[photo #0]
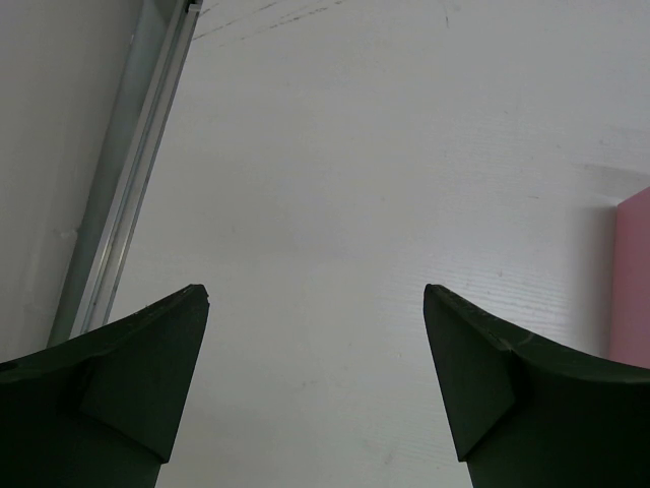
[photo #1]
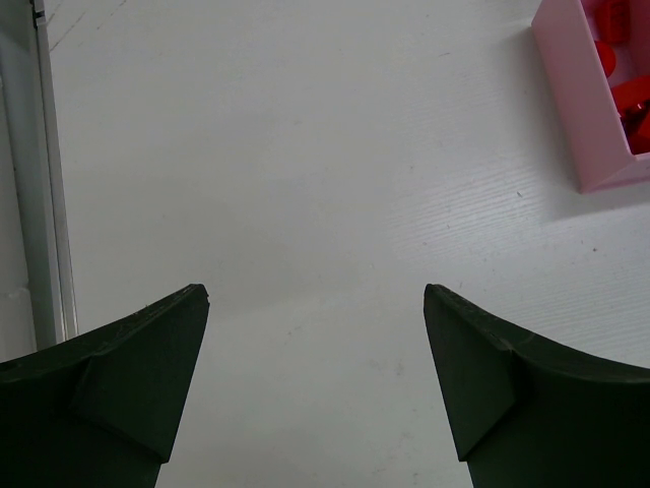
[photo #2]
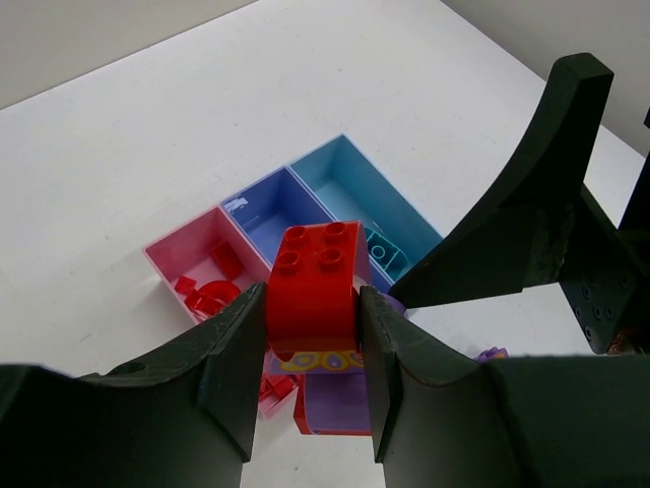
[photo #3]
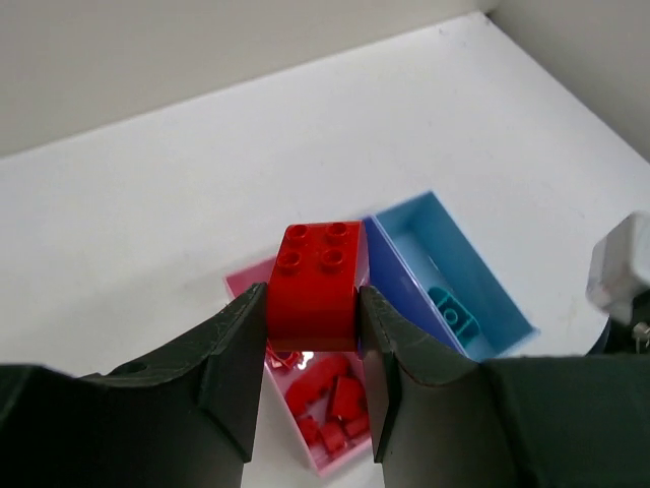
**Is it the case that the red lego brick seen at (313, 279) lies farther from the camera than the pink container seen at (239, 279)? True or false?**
false

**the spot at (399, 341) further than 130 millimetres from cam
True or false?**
false

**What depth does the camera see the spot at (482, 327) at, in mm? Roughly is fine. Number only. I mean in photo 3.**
408

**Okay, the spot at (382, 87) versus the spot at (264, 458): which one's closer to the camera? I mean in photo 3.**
spot at (264, 458)

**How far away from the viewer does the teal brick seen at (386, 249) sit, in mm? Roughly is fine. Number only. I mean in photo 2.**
390

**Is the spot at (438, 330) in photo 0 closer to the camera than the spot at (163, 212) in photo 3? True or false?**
true

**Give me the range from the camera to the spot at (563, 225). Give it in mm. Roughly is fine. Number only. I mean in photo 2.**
160

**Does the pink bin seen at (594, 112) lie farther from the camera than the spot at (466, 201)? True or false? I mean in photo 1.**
false

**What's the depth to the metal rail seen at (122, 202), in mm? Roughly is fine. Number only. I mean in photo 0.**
452

